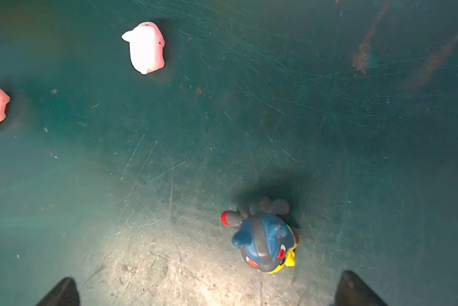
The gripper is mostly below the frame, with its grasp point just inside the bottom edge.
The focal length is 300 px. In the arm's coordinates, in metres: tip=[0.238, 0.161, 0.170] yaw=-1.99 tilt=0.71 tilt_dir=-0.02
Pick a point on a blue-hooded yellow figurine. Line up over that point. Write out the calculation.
Blue-hooded yellow figurine: at (265, 241)
Spot straight below the gripper: (245, 234)
Gap right in the image ≈ 0.012 m
Gap up in the image ≈ -0.003 m
Image right, in the arm's axes = (cos(yaw), sin(yaw)) = (cos(-1.99), sin(-1.99)) = (-0.407, -0.913)
Image up, in the arm's axes = (-sin(yaw), cos(yaw)) = (0.913, -0.407)
Move = gap right * image right + gap up * image up = 0.012 * (-0.407, -0.913) + (-0.003) * (0.913, -0.407) = (-0.008, -0.010) m
Goal = tip + move = (0.238, 0.161) + (-0.008, -0.010) = (0.230, 0.151) m
Distance to move = sqrt((-0.008)^2 + (-0.010)^2) = 0.013 m
Lined up before the move (within 0.02 m)? 0.013 < 0.02, so yes
